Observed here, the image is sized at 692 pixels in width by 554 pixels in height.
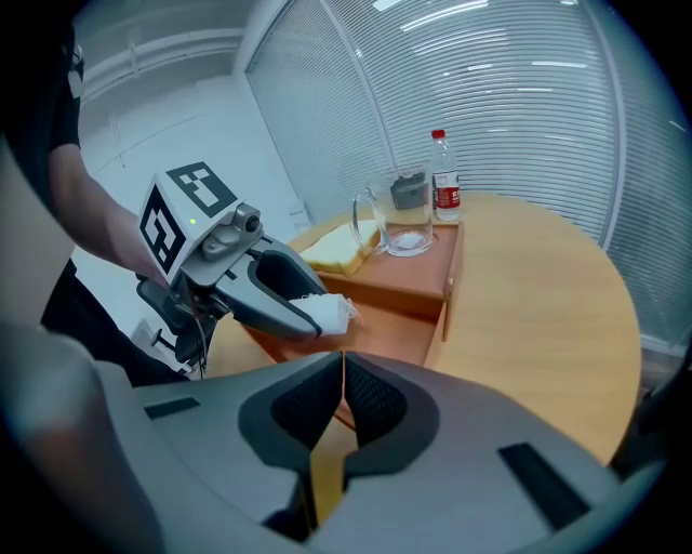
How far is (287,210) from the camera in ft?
5.659

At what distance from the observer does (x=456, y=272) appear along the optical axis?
13.9cm

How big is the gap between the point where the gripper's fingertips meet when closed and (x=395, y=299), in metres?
0.095

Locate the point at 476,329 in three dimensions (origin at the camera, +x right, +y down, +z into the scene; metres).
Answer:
(0.148, 0.064, 0.154)

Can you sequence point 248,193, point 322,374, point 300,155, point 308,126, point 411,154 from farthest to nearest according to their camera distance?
point 248,193
point 300,155
point 308,126
point 411,154
point 322,374

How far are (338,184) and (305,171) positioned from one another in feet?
1.295

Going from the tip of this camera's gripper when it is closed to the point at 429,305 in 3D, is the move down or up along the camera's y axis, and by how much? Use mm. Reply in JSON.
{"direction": "up", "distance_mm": 22}

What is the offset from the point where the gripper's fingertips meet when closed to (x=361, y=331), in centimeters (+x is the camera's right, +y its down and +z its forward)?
(2.5, 2.2, 9.6)

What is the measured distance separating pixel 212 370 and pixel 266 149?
1.855 m

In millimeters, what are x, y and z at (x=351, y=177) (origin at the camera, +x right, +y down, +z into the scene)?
(32, -655, 1025)

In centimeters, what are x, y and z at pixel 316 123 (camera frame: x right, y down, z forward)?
(-21.7, -104.5, 89.4)

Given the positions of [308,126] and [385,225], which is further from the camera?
[308,126]

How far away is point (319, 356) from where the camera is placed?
98 millimetres

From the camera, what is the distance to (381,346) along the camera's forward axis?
0.176m

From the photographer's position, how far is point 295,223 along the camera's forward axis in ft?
5.887

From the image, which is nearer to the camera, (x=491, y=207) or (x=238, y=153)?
(x=491, y=207)

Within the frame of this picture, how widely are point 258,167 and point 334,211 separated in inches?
37.54

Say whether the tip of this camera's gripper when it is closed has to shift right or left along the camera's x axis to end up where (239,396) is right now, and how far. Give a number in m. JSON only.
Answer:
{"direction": "left", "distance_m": 0.034}

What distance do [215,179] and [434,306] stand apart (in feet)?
0.788

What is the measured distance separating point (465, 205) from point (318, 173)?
1.132 metres

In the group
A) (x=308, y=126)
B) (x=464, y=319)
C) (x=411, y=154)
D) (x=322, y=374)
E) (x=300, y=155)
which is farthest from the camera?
(x=300, y=155)

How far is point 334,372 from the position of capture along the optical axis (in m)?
0.094

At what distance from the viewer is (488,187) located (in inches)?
21.52

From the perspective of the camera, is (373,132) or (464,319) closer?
(464,319)

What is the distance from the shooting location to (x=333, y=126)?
0.838 m

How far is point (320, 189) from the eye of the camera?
129.4 cm

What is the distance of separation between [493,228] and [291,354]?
47.7 cm
